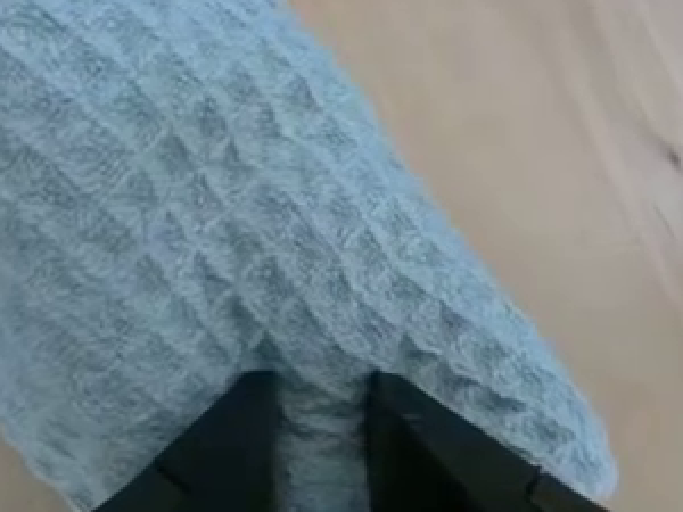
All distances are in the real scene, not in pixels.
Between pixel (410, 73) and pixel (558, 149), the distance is 3.4 centimetres.
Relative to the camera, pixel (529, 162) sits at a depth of 15.4 centimetres.
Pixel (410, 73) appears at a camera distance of 15.3 centimetres.
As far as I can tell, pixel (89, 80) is 9.5 centimetres from the camera.
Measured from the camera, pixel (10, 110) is 9.1 centimetres away.
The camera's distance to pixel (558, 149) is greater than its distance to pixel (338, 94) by 4.5 centimetres.
